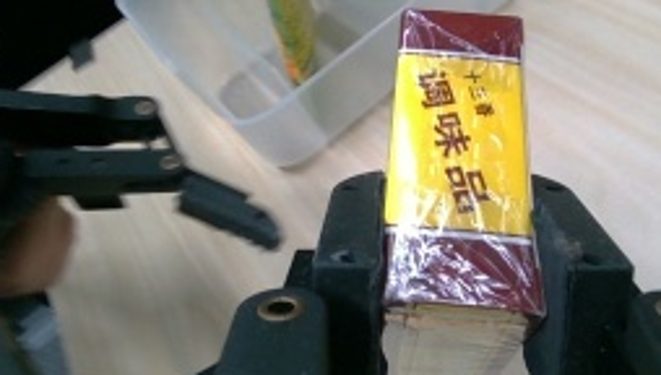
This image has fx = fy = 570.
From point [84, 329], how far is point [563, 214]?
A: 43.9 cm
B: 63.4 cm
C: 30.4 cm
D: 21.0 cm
C
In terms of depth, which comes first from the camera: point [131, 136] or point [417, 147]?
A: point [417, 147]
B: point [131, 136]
A
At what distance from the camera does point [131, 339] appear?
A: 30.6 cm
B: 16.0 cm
A
